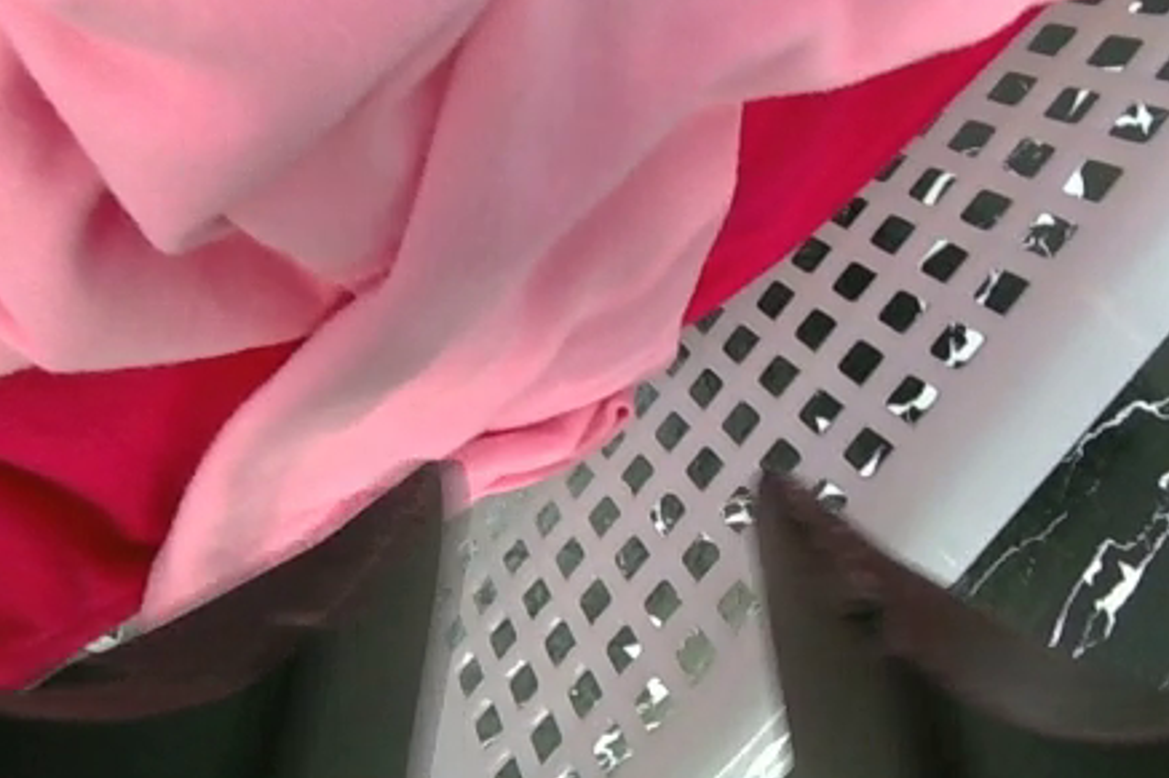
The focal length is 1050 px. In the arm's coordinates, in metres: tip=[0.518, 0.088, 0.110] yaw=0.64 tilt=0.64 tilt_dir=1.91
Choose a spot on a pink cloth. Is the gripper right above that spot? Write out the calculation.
Pink cloth: pixel (193, 33)
Spot straight below the gripper: (557, 407)
Error right in the picture ≈ -0.044 m
Error up in the picture ≈ 0.060 m
Picture right, in the arm's axes = (cos(yaw), sin(yaw)) = (cos(0.64), sin(0.64)) = (0.802, 0.597)
Picture up, in the arm's axes = (-sin(yaw), cos(yaw)) = (-0.597, 0.802)
Move = error right * picture right + error up * picture up = -0.044 * (0.802, 0.597) + 0.060 * (-0.597, 0.802) = (-0.071, 0.022) m
Goal = tip + move = (0.518, 0.088) + (-0.071, 0.022) = (0.447, 0.110) m
Length of the move = sqrt((-0.071)^2 + 0.022^2) = 0.074 m
Lined up (within 0.02 m)? 0.074 >= 0.02, so no
